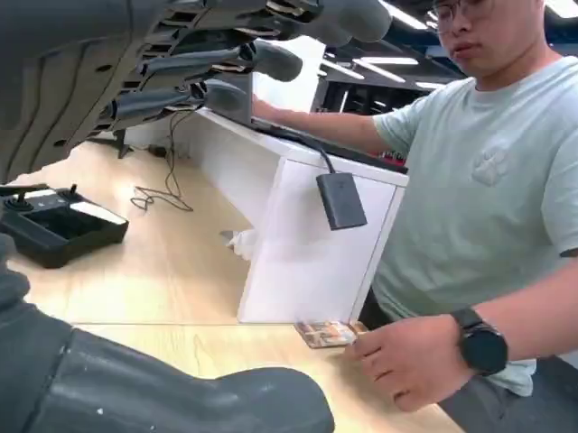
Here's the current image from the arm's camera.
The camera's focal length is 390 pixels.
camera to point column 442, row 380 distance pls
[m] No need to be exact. 0.42
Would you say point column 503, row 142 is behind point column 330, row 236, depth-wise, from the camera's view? yes
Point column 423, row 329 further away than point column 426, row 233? no
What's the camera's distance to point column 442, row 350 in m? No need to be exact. 0.43
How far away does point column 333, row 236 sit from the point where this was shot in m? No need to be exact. 0.55
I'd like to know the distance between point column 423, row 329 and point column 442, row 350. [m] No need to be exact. 0.03
